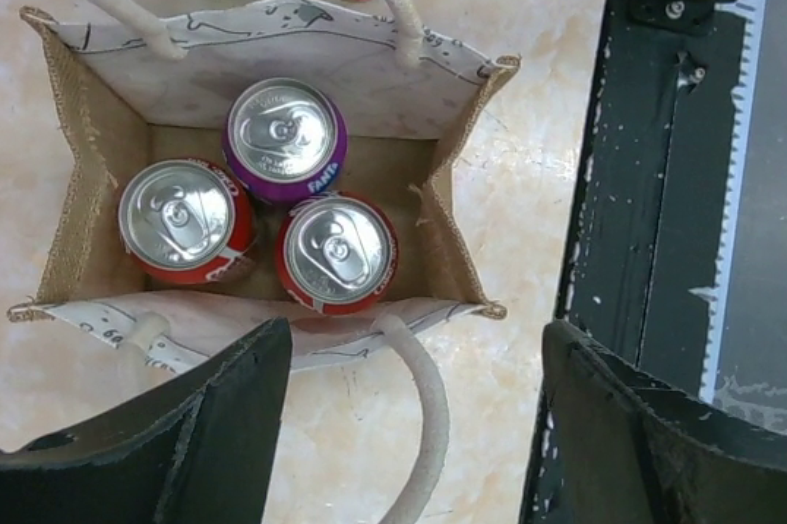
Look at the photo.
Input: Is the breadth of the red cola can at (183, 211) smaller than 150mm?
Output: Yes.
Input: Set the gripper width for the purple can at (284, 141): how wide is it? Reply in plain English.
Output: The width across the purple can at (284, 141) works out to 59mm.
